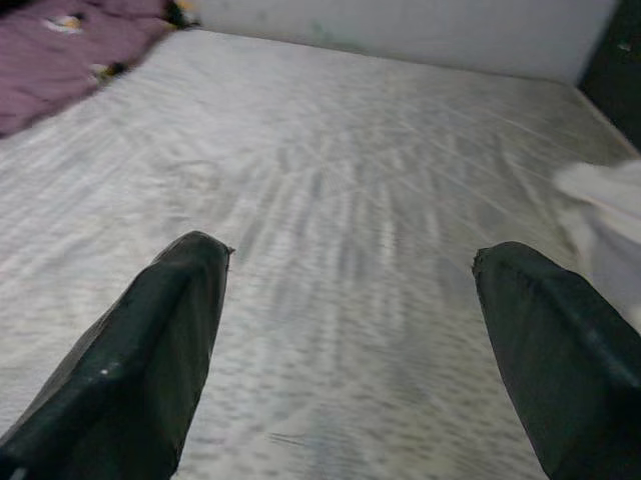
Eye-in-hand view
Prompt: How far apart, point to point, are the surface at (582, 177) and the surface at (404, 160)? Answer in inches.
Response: 11.9 inches

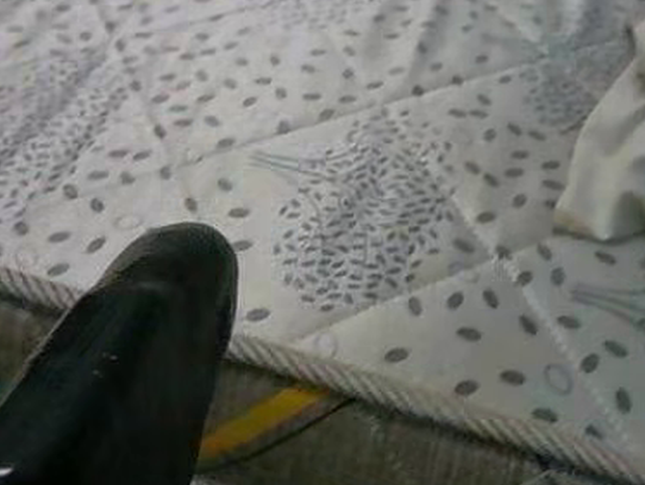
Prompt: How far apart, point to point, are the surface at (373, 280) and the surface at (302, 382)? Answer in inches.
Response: 1.8 inches

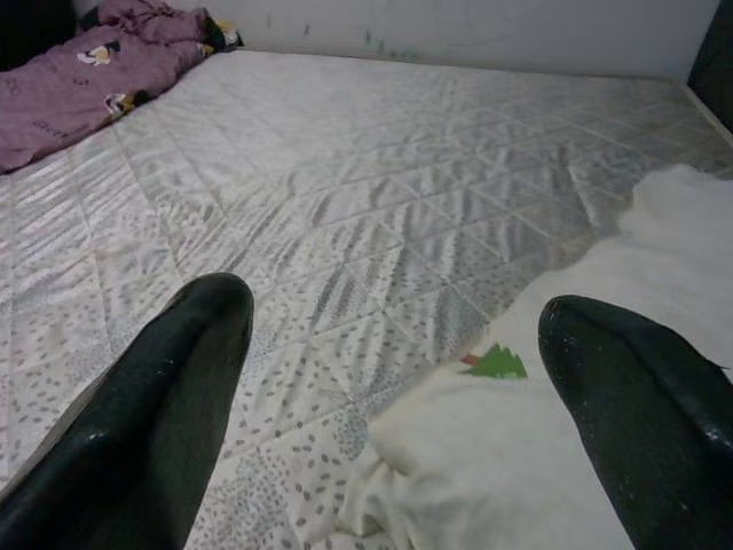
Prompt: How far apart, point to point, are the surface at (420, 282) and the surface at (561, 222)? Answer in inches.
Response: 10.2 inches

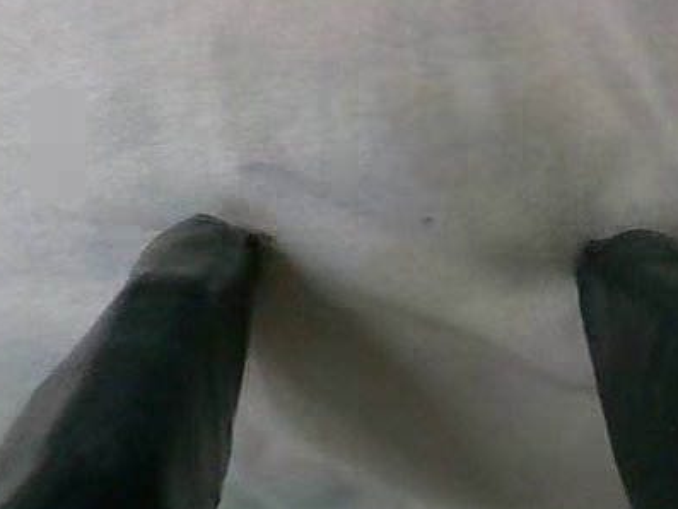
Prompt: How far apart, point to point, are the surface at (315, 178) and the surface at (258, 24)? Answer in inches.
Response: 0.8 inches

